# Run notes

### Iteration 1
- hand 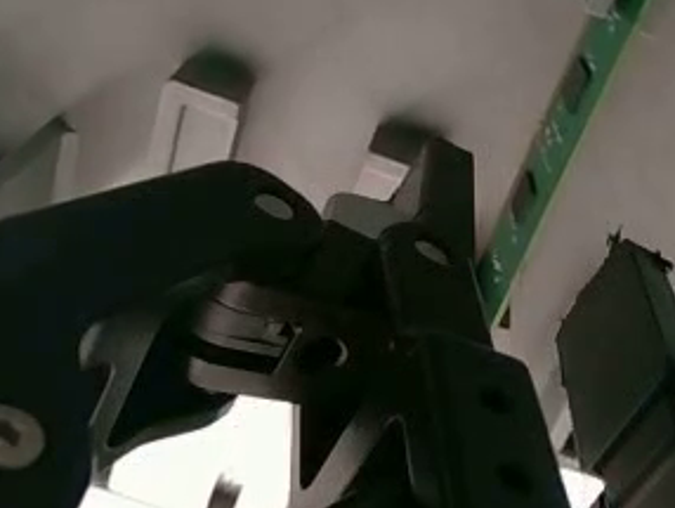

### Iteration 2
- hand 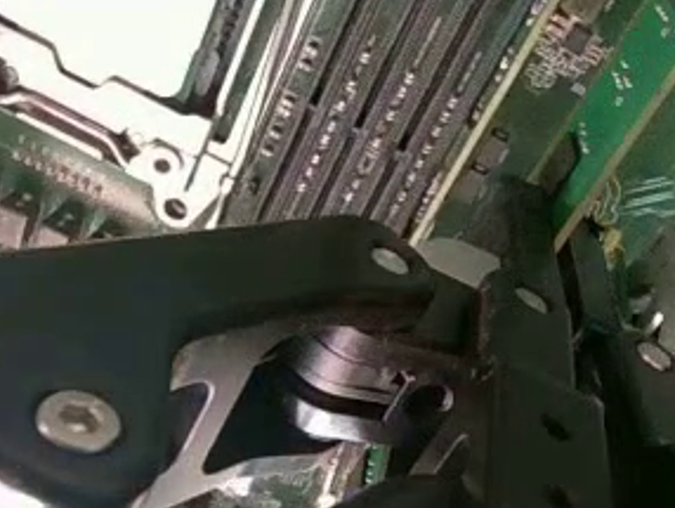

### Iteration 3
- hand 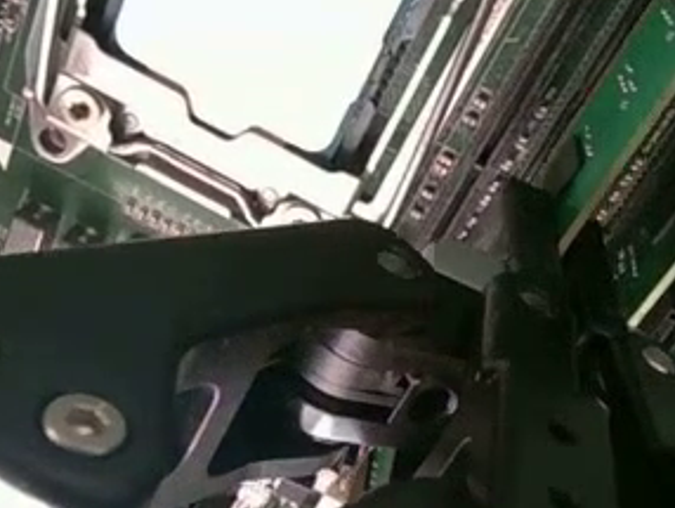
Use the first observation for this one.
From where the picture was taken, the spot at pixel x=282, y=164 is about 9.1 in away.
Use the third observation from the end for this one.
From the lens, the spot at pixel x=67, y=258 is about 3.7 in away.
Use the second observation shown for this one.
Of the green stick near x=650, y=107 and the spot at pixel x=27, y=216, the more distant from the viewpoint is the spot at pixel x=27, y=216.
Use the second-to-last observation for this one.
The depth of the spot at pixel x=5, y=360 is 3.2 in.
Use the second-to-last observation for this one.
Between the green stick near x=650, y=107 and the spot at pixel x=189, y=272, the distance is 3.3 in.
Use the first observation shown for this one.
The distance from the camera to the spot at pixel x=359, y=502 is 3.3 in.
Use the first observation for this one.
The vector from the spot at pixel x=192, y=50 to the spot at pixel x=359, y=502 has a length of 6.2 in.
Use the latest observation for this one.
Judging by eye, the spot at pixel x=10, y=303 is 3.4 in from the camera.
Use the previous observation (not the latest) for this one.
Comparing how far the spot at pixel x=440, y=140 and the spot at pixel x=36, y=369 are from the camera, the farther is the spot at pixel x=440, y=140.
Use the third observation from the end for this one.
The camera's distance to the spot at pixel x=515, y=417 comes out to 3.5 in.
